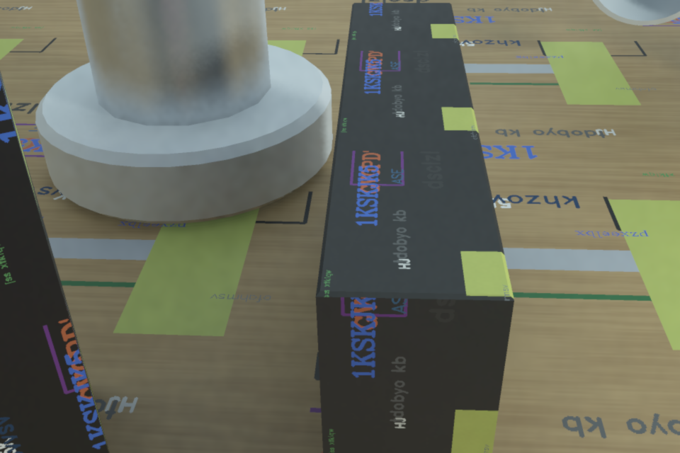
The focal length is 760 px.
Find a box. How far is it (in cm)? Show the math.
Position in the image: (409, 248)
Edge pixels: (324, 227), (498, 227)
Apparent size = 498 - 324 = 174 px
Physical size ≈ 3.7 cm
Depth = focal length × physical size / apparent size = 760 × 3.7 / 174 = 16.2 cm
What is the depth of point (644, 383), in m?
0.250
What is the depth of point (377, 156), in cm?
18.8
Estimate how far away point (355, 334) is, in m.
0.149
